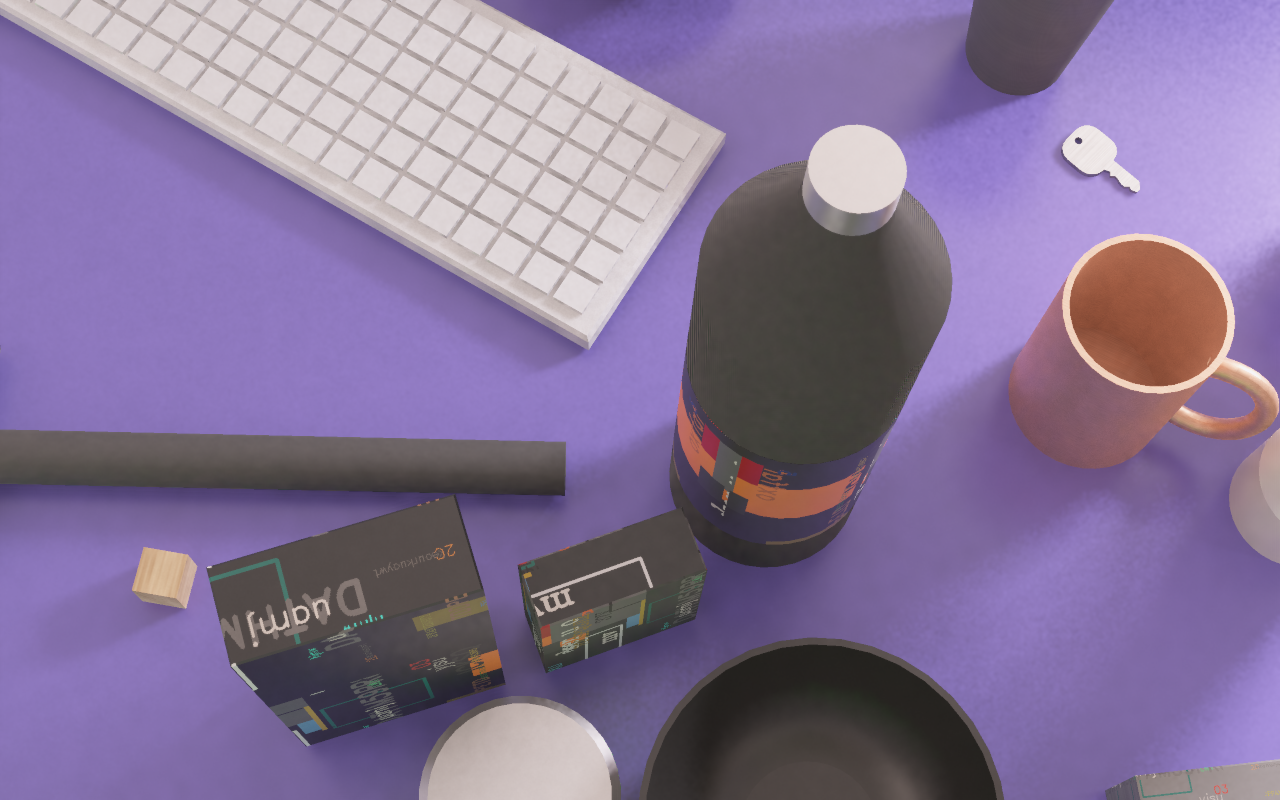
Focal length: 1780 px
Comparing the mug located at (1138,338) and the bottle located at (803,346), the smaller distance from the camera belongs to the bottle.
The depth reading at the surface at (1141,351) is 33.5 inches.
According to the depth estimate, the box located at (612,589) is 28.3 inches from the camera.
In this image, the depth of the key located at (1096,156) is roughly 35.1 inches.
